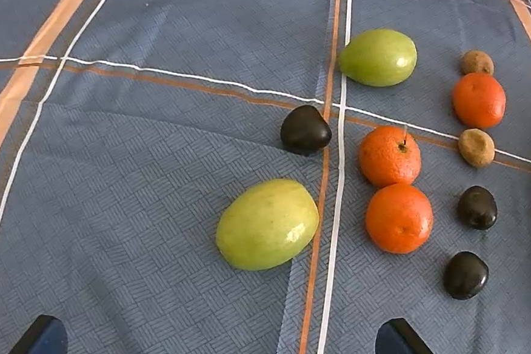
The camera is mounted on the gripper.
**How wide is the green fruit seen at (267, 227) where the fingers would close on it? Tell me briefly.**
Somewhere near 4.8 cm.

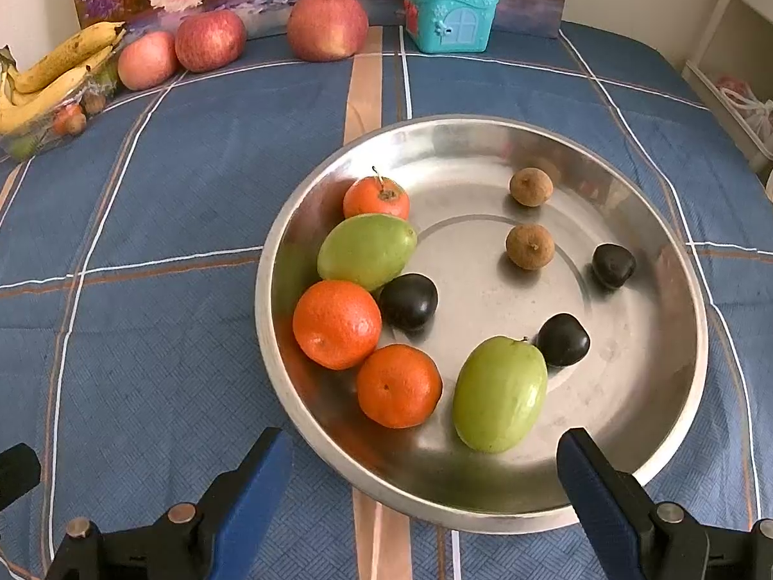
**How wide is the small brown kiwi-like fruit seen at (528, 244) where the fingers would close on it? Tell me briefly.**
Somewhere near 2.6 cm.

